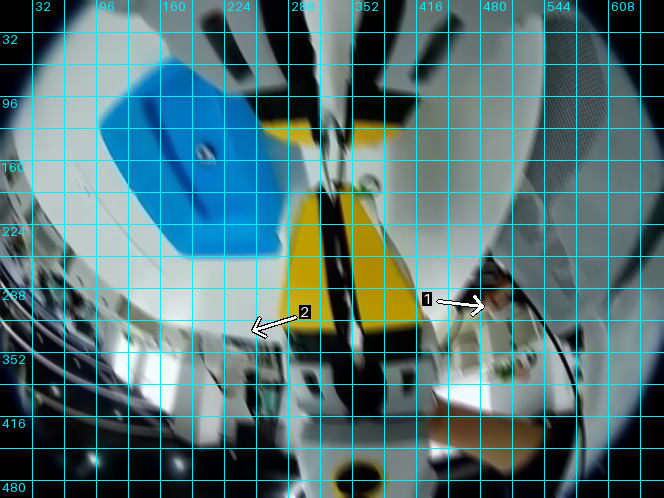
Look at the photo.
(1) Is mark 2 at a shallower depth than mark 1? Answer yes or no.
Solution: Yes
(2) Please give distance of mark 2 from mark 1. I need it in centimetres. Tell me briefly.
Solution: Straight-line distance, mark 2 to mark 1: 262.0 cm.
